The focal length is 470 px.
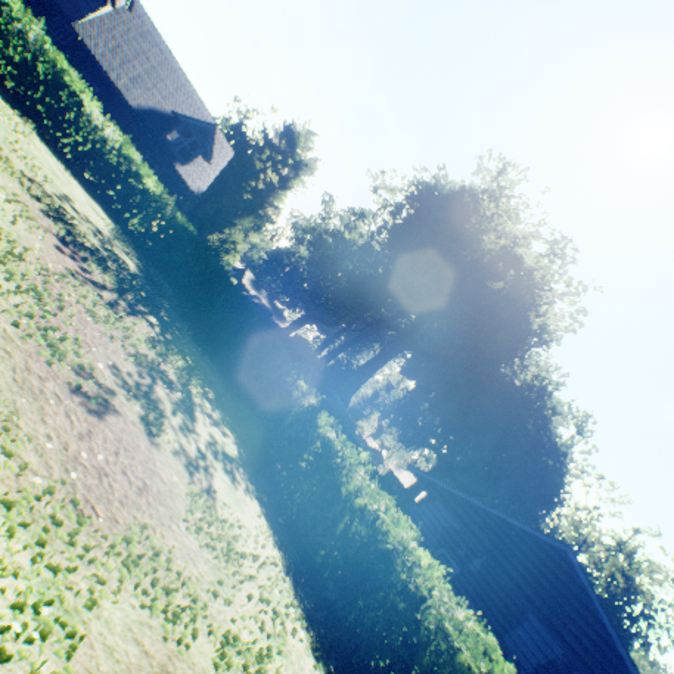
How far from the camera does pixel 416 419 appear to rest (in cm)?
5960

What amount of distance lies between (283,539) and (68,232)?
356 inches

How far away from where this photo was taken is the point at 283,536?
10.8m

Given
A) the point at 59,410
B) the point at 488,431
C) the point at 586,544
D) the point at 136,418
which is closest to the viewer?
the point at 59,410

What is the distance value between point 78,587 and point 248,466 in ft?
25.3

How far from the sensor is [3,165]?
1115 cm

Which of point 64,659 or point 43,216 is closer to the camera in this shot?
point 64,659

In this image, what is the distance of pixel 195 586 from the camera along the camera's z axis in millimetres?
5931

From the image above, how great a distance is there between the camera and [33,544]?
4.31 metres

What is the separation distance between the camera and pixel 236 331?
831 inches

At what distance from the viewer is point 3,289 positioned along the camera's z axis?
22.8ft

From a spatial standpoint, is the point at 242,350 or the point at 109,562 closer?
the point at 109,562

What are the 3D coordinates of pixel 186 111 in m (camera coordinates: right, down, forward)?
(-9.87, -14.98, 31.21)

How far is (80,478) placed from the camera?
5.56 m

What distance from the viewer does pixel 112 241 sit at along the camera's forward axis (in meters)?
16.2

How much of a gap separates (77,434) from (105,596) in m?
2.22

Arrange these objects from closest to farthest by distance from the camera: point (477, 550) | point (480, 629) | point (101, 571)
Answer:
point (101, 571)
point (480, 629)
point (477, 550)

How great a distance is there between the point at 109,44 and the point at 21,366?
2789cm

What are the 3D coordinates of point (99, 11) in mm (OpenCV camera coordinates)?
(-12420, -17183, 24838)

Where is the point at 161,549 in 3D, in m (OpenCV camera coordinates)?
(-2.10, 2.55, 5.93)

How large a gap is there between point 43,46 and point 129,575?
64.8 ft

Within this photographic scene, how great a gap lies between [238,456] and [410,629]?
5.45 m
